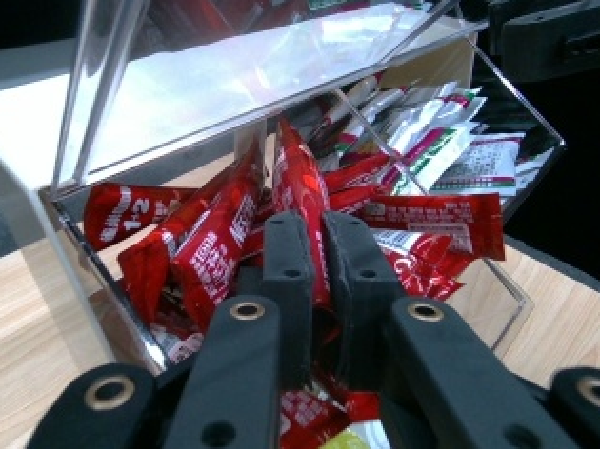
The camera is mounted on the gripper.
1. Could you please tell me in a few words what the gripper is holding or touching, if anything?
A red sachet.
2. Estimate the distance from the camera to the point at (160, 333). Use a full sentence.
The point at (160, 333) sits 11.2 centimeters from the camera.
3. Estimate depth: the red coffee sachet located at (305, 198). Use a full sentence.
The camera's distance to the red coffee sachet located at (305, 198) comes out to 13.1 centimeters.
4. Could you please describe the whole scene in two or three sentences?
A black gripper reaches into a clear plastic box that sits on a light wood-grain surface. One section of the box is filled with shiny red packets, while another holds mostly white packets with green and purple markings. The background at the upper right is dark.
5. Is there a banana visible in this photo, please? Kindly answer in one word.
No
